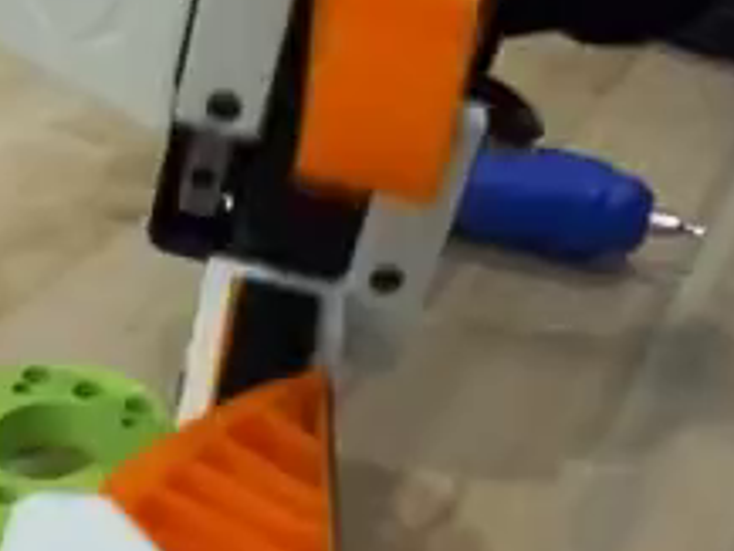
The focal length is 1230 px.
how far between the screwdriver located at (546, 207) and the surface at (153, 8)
About 307 millimeters

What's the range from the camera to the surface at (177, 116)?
About 273 millimeters

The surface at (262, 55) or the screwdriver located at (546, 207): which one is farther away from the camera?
The screwdriver located at (546, 207)

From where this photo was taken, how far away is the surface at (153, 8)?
About 274 millimeters

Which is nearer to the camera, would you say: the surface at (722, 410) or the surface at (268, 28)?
The surface at (268, 28)

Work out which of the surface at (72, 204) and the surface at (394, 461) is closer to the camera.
The surface at (394, 461)

